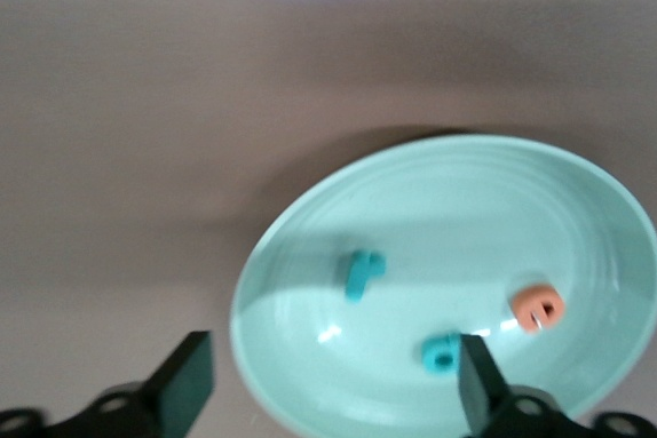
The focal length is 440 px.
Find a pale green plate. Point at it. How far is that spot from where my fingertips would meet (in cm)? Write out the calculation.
Where the fingertips would meet: pixel (339, 345), depth ≈ 16.4 cm
Pale green plate: pixel (458, 194), depth ≈ 19.9 cm
Ahead = object depth - fingertip depth = 19.9 - 16.4 = 3.5 cm
Right of the fingertips ≈ 5.1 cm
Down from the fingertips ≈ -5.5 cm
Distance = √(ahead² + right² + down²) = √(3.5² + 5.1² + (-5.5)²) = 8.3 cm
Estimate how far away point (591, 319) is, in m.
0.228
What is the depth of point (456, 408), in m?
0.259
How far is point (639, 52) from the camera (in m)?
0.177
